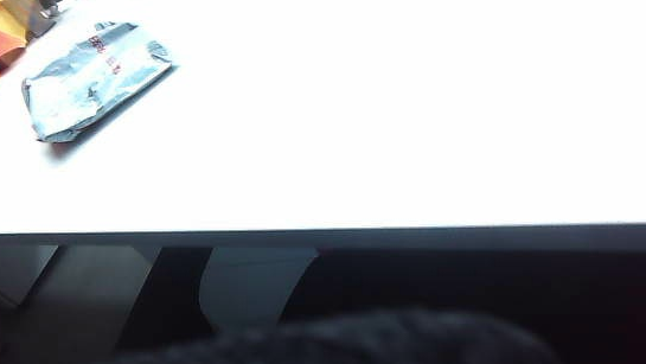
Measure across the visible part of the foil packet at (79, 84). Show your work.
Physical span ≈ 21.8 cm
Opposite edges: (31, 119), (150, 35)
Apparent span = √((150 − 31)² + (119 − 35)²) = 146 px
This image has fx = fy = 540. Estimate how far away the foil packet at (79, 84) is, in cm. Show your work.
Depth = focal length × physical span ÷ apparent span = 540 × 21.8 ÷ 146 = 80.6 cm
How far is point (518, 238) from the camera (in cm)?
32.8
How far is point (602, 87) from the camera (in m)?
0.36
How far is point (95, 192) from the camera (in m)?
0.64
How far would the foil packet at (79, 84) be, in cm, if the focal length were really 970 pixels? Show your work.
Depth = focal length × physical span ÷ apparent span = 970 × 21.8 ÷ 146 = 144.8 cm
